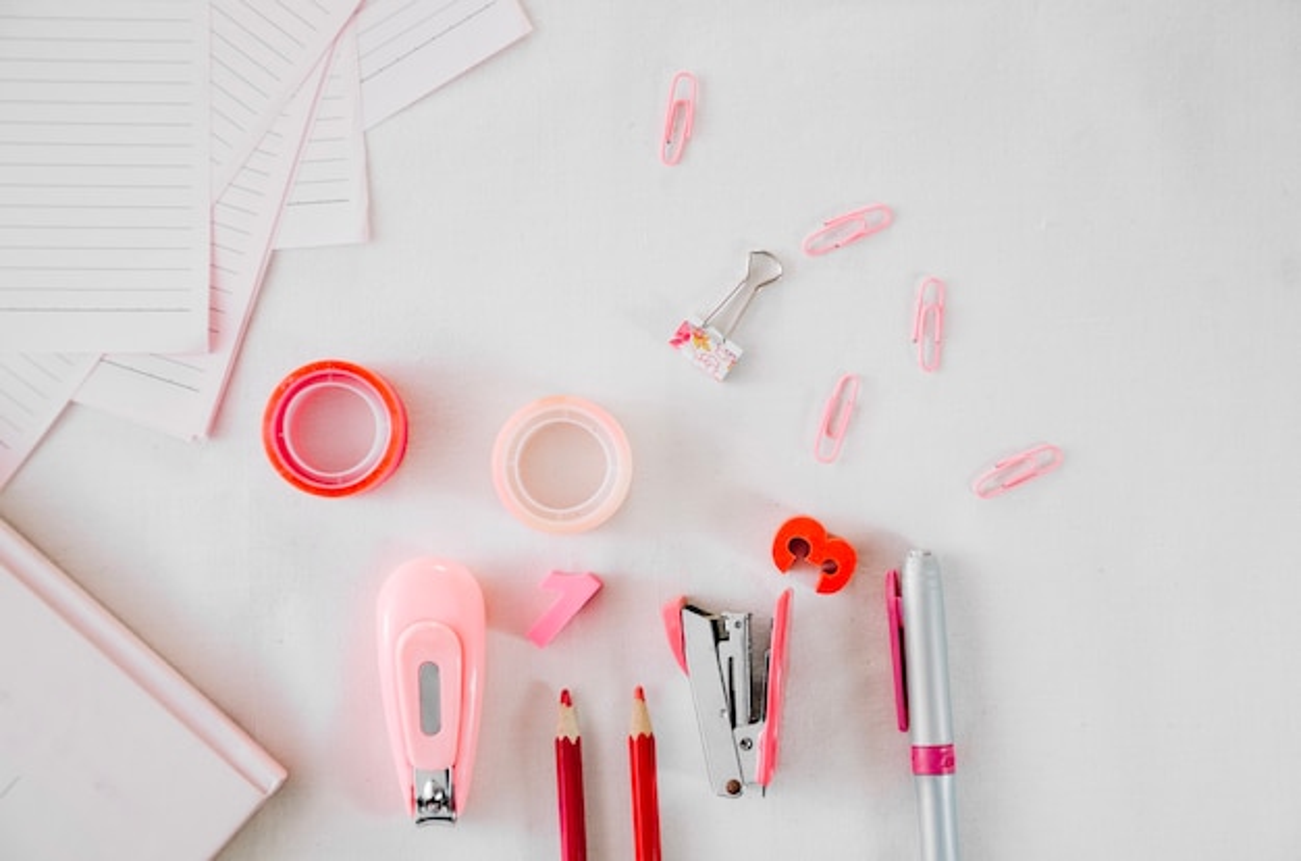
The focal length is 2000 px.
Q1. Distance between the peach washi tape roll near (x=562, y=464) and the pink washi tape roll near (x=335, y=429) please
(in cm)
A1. 6.3 cm

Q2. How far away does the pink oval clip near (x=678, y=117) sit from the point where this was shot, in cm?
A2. 56.0 cm

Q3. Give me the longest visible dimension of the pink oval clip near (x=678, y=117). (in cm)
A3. 2.6 cm

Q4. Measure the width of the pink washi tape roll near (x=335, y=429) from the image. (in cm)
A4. 4.0 cm

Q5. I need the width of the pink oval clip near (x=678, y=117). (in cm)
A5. 0.8 cm

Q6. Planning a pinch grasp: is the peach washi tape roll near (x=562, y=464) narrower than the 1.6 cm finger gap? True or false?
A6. false

